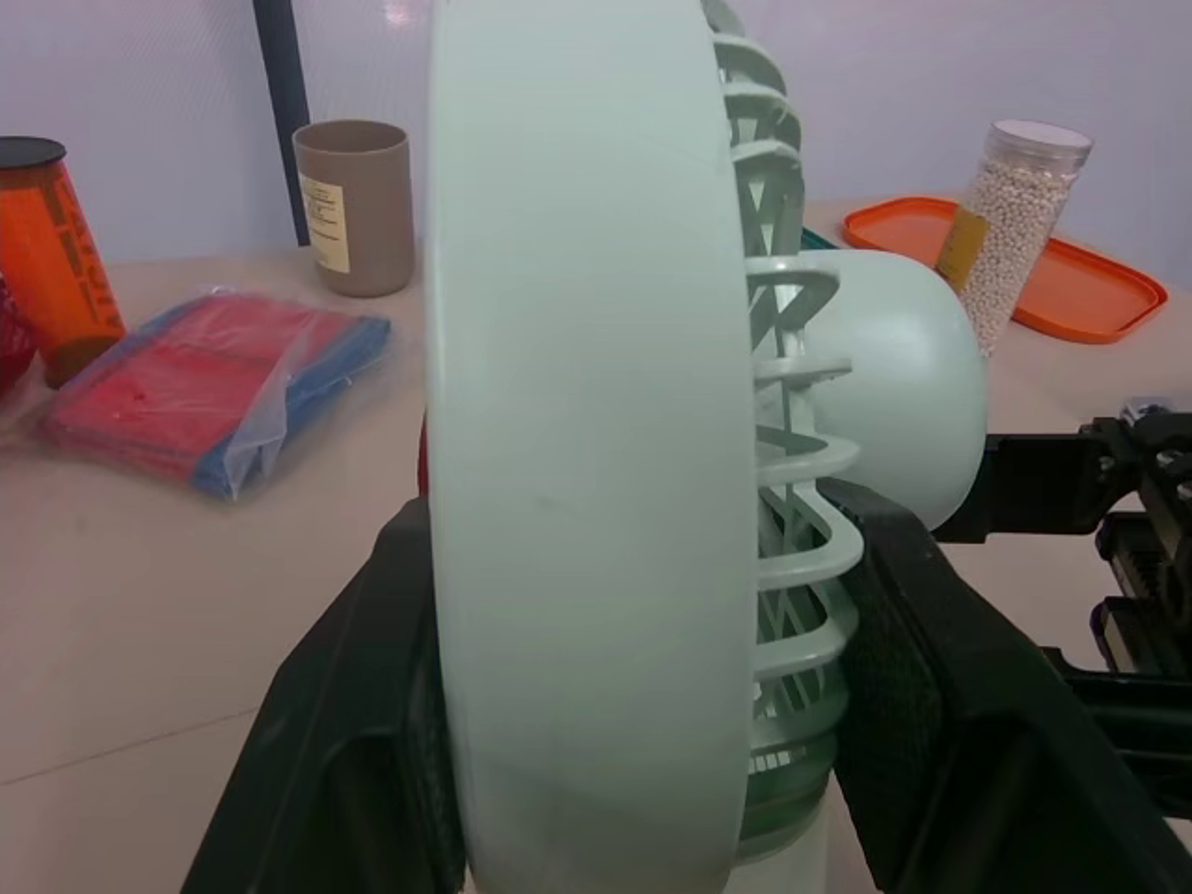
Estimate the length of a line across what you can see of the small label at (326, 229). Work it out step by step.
Physical span: about 5.5 cm
Edge pixels: (320, 182), (333, 271)
Span in the image = sqrt((333 - 320)^2 + (271 - 182)^2) = 90 px
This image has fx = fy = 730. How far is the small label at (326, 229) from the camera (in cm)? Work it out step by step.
Depth = focal length * physical span / span in the image = 730 * 5.5 / 90 = 44.6 cm
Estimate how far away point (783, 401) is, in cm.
7.2
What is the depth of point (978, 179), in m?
0.45
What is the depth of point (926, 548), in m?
0.07
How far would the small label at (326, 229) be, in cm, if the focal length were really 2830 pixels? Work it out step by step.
Depth = focal length * physical span / span in the image = 2830 * 5.5 / 90 = 172.9 cm
